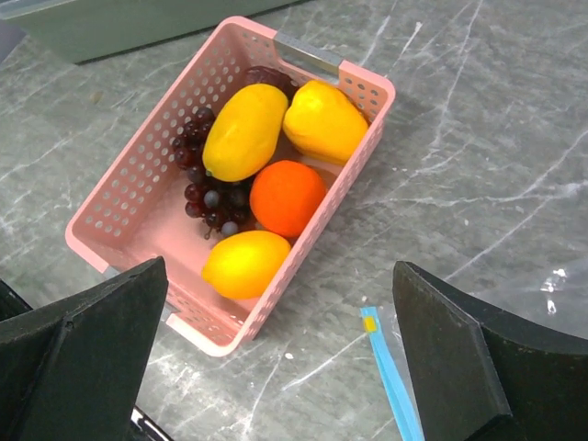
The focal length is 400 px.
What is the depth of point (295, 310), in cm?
41.2
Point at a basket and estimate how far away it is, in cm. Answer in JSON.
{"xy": [131, 225], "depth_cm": 45.4}
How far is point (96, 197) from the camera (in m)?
0.395
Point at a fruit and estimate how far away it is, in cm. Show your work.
Location: (248, 256)
Edge pixels: (223, 296), (262, 231)
Size in pixels = √((262 − 223)² + (296 − 231)²) = 76 px
True size ≈ 7.2 cm
Depth = focal length × true size ÷ size in pixels = 400 × 7.2 ÷ 76 = 37.9 cm
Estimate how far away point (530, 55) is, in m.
0.450
